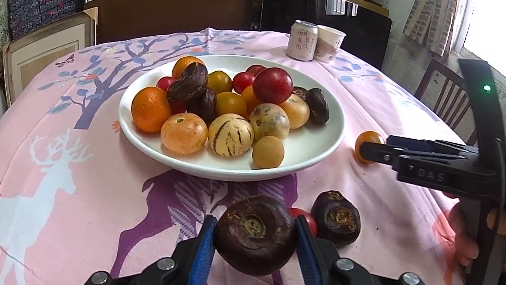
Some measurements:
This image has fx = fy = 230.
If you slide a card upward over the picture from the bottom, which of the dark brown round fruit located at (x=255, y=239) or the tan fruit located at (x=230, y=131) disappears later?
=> the tan fruit
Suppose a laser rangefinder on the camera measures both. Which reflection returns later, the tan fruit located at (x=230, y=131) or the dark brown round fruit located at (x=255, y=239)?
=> the tan fruit
